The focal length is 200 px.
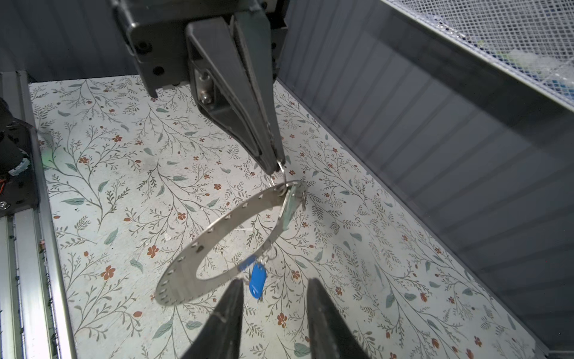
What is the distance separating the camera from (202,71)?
11.1cm

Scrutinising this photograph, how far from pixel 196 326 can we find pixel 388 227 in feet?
1.56

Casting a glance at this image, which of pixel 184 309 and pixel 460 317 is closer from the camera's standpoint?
pixel 184 309

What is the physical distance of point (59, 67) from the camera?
550 millimetres

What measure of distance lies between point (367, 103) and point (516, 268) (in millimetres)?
514

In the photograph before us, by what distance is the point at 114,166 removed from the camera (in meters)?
0.43

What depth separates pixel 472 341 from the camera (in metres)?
0.41

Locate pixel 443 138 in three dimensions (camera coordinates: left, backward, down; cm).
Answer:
(-41.0, -49.4, -8.3)

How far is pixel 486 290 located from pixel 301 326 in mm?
494

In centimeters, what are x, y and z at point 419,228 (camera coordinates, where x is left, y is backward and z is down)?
(-39.3, -55.1, 13.8)

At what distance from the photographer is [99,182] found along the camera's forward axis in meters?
0.40

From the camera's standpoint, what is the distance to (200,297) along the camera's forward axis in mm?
332

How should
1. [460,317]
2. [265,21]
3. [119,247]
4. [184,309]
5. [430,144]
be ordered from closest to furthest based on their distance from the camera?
[265,21], [184,309], [119,247], [460,317], [430,144]

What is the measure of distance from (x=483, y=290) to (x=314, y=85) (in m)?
0.72

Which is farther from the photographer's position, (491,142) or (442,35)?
(491,142)

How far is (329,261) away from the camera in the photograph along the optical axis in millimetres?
426

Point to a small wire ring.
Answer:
[281, 173]

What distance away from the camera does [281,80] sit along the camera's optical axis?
2.813 ft

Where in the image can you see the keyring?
[178, 281]
